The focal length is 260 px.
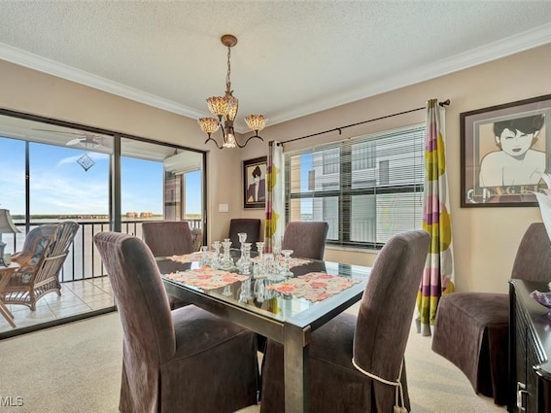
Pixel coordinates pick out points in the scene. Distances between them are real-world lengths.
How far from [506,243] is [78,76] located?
4235 millimetres

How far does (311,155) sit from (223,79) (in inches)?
58.9

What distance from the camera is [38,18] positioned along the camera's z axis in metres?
1.83

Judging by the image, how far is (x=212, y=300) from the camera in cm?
126

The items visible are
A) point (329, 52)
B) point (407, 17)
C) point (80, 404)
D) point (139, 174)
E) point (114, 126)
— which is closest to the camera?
point (80, 404)

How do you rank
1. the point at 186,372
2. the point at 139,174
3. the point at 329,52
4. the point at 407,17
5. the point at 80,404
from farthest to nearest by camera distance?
the point at 139,174
the point at 329,52
the point at 407,17
the point at 80,404
the point at 186,372

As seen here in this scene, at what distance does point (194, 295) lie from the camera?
1359 mm

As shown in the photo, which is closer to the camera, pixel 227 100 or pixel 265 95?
pixel 227 100

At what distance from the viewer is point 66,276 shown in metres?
3.90

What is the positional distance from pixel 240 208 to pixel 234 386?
10.1 ft

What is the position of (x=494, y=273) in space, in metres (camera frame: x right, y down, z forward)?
(1.86, 0.57, 2.29)

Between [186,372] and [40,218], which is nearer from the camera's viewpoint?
[186,372]

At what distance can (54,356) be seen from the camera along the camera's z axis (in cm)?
199

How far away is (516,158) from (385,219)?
118cm

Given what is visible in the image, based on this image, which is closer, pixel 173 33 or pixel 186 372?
pixel 186 372

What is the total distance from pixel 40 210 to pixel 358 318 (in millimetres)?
3588

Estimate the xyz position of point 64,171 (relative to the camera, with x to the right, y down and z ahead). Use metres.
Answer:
(-2.62, -0.43, 3.15)

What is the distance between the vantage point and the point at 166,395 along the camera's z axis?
1.17 m

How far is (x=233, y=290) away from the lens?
138 cm

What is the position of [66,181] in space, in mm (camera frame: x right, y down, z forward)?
(-2632, -317, 3191)

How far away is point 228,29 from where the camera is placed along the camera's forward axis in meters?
1.97

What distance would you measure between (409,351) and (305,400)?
1.67m

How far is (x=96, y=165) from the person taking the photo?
338 cm
